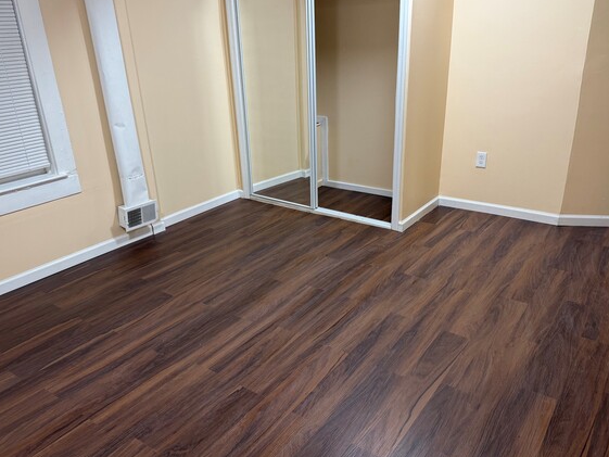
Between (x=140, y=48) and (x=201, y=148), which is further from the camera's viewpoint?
(x=201, y=148)

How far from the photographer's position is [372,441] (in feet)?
5.69

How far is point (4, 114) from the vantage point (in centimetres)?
264

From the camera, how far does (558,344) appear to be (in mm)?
2195

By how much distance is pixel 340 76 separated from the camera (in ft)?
13.8

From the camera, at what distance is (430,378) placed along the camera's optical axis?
2033 mm

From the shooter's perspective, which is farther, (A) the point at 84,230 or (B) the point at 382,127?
(B) the point at 382,127

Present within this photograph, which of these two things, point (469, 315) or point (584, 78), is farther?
point (584, 78)

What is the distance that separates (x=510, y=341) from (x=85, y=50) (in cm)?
298

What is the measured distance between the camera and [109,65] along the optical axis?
9.81ft

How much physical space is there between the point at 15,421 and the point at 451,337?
6.40 ft

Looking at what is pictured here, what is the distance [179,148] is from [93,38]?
996mm

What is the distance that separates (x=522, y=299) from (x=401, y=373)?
98 centimetres

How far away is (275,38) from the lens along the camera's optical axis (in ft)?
13.1

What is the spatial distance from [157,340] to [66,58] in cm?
181

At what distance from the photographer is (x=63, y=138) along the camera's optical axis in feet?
9.54

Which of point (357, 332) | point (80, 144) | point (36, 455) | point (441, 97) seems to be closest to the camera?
point (36, 455)

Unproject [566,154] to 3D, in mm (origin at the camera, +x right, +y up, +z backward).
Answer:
(1922, 542, -3337)

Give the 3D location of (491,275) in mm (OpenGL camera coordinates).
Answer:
(1158, -289, -2840)

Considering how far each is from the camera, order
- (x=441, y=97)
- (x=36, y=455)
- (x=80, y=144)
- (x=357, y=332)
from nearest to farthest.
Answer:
(x=36, y=455) < (x=357, y=332) < (x=80, y=144) < (x=441, y=97)

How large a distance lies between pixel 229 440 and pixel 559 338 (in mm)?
1624

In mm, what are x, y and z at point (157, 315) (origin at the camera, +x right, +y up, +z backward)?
(-807, -479, -2589)

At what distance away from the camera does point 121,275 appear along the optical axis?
9.95ft
